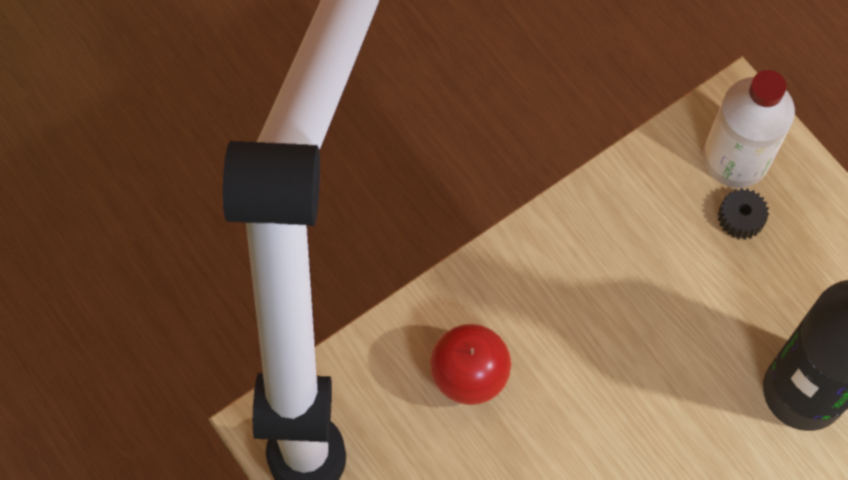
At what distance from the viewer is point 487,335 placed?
1341mm

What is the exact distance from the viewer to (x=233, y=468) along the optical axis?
86.93 inches

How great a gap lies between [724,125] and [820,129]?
1089 mm

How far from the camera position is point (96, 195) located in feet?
7.753

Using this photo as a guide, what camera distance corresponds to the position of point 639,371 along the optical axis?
4.566ft

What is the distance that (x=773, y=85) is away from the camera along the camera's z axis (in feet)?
4.367

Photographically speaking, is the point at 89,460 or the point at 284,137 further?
the point at 89,460

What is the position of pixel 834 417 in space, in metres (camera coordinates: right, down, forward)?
(0.356, 0.154, 1.338)

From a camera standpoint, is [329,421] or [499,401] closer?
[329,421]

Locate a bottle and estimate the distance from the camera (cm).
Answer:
[749,129], 135.7 cm

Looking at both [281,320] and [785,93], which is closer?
[281,320]

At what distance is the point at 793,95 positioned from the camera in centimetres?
242.8

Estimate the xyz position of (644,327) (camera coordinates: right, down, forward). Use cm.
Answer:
(20.1, 8.0, 140.7)

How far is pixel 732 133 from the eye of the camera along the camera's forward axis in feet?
4.499

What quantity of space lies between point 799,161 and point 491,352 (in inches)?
14.57

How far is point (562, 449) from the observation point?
1365 mm

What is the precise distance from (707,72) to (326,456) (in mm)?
1317

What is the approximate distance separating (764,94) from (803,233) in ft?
0.576
